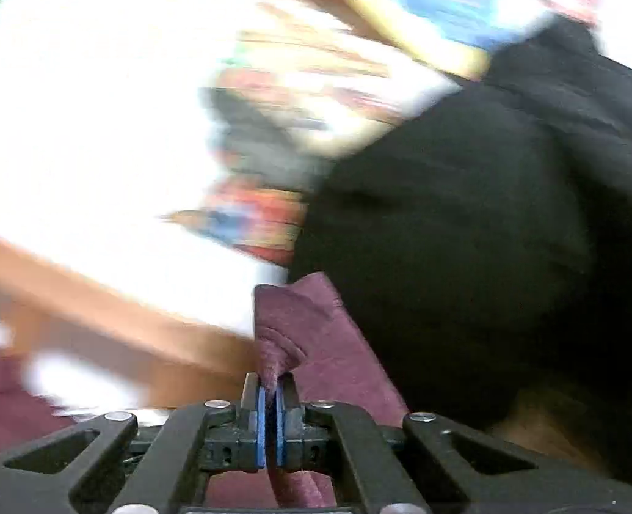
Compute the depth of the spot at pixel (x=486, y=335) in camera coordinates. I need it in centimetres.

27.6 centimetres

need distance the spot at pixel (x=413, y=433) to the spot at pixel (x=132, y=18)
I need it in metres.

0.626 metres

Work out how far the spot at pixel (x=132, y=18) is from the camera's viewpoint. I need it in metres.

0.524 metres

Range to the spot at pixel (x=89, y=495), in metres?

0.059 metres

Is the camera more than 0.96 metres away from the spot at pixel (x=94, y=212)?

No

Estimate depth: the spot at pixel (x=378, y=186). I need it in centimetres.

27.0 centimetres

